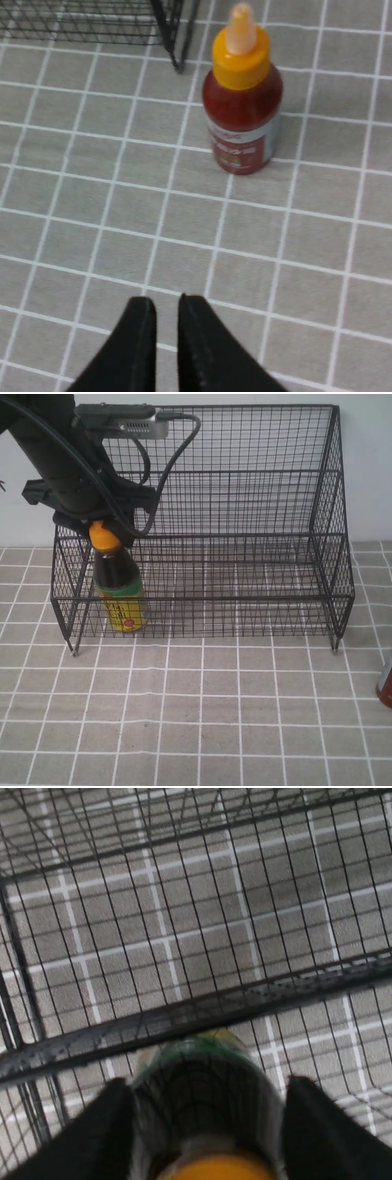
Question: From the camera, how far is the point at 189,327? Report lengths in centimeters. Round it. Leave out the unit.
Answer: 10

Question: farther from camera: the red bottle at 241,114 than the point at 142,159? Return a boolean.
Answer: False

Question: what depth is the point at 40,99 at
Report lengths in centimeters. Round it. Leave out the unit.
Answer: 46

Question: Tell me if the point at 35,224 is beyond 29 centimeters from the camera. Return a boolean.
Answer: True

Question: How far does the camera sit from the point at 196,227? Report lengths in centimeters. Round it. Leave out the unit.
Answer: 40

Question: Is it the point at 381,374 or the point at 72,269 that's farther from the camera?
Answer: point at 72,269

